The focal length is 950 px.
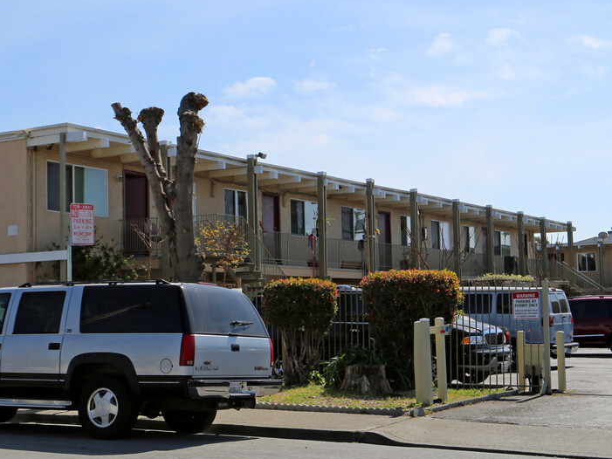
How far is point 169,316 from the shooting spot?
11339 millimetres

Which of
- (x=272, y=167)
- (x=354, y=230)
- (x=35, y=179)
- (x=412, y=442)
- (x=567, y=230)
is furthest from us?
(x=567, y=230)

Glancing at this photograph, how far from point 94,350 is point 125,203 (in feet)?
47.9

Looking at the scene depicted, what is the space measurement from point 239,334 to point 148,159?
24.4 ft

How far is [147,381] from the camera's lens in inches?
439

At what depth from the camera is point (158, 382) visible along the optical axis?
437 inches

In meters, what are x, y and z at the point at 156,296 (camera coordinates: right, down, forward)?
(-1.82, 0.81, 11.50)

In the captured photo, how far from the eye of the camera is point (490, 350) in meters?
16.4

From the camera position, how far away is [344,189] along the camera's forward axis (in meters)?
32.3

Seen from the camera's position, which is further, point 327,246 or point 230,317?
point 327,246

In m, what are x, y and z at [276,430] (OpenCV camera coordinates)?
(-0.39, 2.60, 12.33)

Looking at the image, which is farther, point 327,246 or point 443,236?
point 443,236

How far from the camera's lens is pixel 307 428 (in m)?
12.1

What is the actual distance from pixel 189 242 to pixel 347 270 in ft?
47.4

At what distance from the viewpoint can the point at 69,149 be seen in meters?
23.5

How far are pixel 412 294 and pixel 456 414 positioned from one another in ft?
8.44

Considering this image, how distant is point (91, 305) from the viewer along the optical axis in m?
11.7

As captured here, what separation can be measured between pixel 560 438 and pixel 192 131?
375 inches

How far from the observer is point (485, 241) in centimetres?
4291

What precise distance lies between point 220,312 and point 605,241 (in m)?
47.0

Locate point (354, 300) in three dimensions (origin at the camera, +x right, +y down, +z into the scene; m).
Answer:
(0.85, 1.26, 16.99)

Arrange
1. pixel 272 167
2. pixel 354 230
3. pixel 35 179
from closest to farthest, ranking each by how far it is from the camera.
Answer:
pixel 35 179 → pixel 272 167 → pixel 354 230

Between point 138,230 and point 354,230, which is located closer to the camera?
point 138,230
